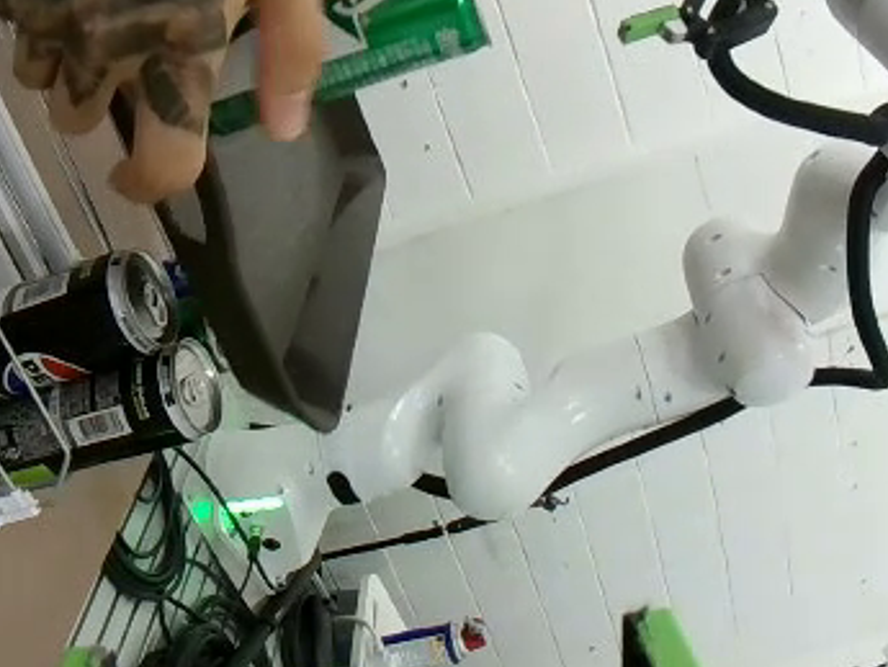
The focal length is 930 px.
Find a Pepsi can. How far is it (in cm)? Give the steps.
Pixel: (70, 323)
Edge pixels: (37, 281), (73, 380)
Size in the image = sqrt((73 - 37)**2 + (380 - 281)**2) = 105 px
Physical size ~ 5.4 cm
Depth = focal length * physical size / size in the image = 930 * 5.4 / 105 = 47.8 cm
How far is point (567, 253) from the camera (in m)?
2.058
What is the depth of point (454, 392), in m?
1.054
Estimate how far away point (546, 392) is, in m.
1.031
